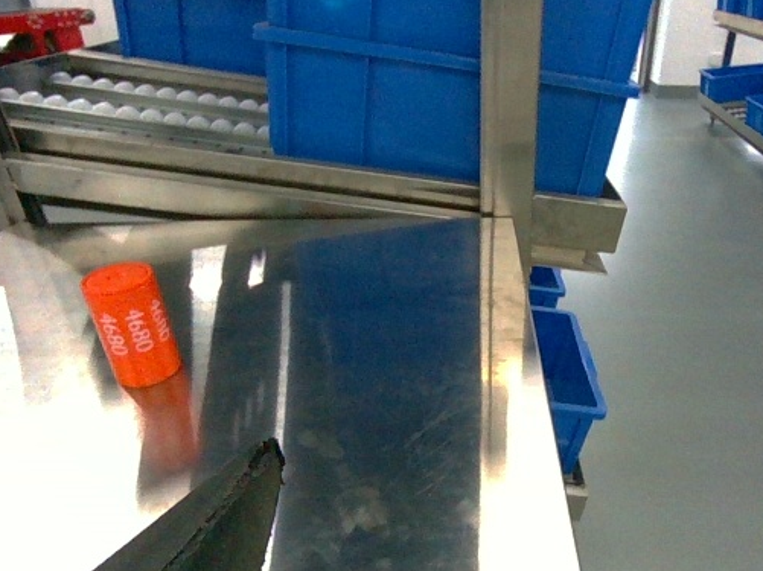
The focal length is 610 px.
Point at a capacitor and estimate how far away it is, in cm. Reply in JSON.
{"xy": [130, 325], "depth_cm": 43.2}
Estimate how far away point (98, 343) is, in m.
0.516
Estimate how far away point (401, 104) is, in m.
0.783
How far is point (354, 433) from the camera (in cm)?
41.6
